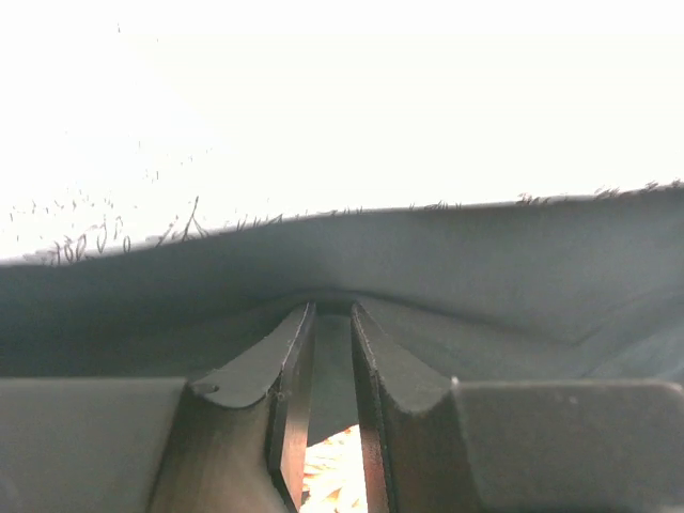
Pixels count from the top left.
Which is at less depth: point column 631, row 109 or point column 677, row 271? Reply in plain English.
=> Between point column 677, row 271 and point column 631, row 109, the nearer to the camera turns out to be point column 631, row 109.
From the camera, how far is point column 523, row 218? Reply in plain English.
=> Point column 523, row 218 lies at roughly 15.7 cm from the camera.
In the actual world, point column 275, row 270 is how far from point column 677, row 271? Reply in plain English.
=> Point column 677, row 271 lies at a distance from point column 275, row 270 of about 17.4 cm.
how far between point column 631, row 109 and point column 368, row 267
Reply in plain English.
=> The distance of point column 631, row 109 from point column 368, row 267 is about 11.4 cm.
